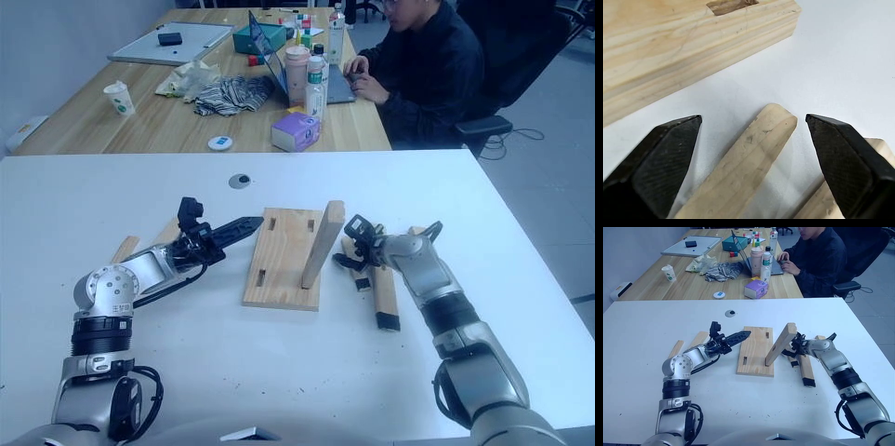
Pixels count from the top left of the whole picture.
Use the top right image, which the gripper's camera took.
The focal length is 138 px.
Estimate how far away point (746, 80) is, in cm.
11.8
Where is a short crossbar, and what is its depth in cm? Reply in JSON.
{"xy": [749, 150], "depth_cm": 8.5}
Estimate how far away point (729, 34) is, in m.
0.098
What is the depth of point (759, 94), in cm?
11.6
